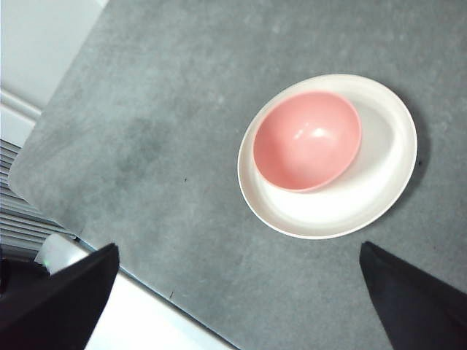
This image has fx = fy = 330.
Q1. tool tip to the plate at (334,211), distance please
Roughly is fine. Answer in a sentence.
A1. That's about 258 mm.

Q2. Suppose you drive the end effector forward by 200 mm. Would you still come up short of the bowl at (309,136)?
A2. Yep.

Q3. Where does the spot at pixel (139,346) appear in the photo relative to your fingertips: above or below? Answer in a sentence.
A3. The spot at pixel (139,346) appears below the fingertips in the photo.

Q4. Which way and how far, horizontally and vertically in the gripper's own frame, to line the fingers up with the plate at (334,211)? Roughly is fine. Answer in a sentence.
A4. The gripper should go 103 mm to the right and 96 mm down.

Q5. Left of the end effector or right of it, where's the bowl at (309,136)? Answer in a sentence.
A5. For the bowl at (309,136), it's right.

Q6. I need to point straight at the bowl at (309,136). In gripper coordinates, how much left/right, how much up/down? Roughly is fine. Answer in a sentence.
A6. To center the bowl at (309,136) on the tool axis, the gripper moves 86 mm to the right and 32 mm down.

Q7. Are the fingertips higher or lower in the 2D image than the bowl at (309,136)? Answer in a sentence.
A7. The fingertips are lower in the 2D image.

